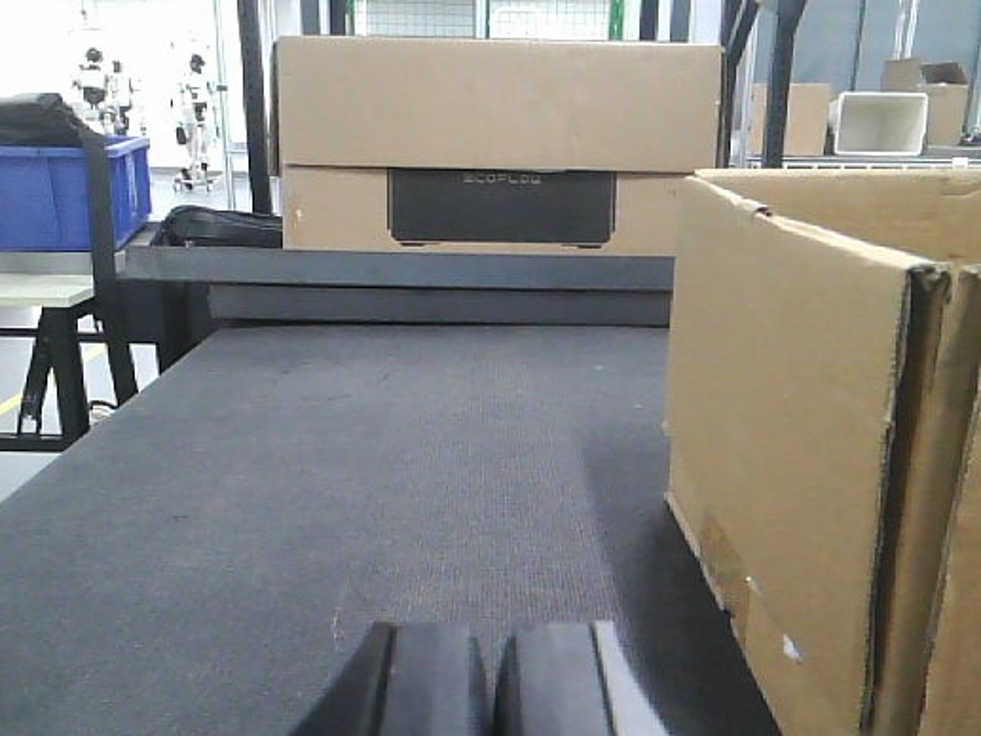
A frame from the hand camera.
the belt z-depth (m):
0.593
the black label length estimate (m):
0.242
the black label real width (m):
0.074
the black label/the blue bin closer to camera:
black label
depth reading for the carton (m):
0.264
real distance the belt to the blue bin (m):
1.171
